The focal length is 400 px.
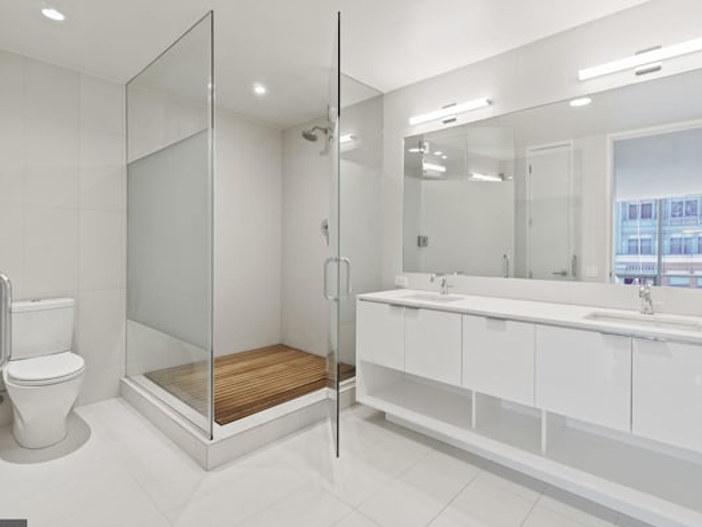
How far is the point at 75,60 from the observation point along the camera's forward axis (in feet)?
8.56

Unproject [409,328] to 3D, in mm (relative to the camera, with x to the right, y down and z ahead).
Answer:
(349, 382, 2332)

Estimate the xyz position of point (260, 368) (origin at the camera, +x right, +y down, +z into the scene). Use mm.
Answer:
(-727, 846, 3227)

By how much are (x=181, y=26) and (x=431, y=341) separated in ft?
7.39

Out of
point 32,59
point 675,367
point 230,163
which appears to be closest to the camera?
point 675,367

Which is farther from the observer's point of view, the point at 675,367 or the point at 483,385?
the point at 483,385

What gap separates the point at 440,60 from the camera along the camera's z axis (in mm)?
2576

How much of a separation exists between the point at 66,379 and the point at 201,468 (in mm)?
909

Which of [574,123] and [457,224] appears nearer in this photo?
[574,123]

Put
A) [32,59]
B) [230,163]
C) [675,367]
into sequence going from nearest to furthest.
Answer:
[675,367]
[32,59]
[230,163]

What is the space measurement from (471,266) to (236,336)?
7.22 feet

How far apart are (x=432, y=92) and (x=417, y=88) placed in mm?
138

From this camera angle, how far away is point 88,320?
2.83 m

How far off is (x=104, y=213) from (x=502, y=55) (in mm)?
2884

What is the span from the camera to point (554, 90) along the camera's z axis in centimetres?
226

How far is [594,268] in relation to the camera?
2.11m

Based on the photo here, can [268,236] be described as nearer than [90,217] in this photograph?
No

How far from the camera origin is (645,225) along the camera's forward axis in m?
1.94

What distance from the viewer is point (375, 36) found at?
2.31 metres

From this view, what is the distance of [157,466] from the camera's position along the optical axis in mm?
2107

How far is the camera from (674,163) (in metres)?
1.87

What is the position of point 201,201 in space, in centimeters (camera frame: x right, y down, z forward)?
(-76, -32, 207)

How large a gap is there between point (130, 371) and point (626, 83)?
3.61 metres
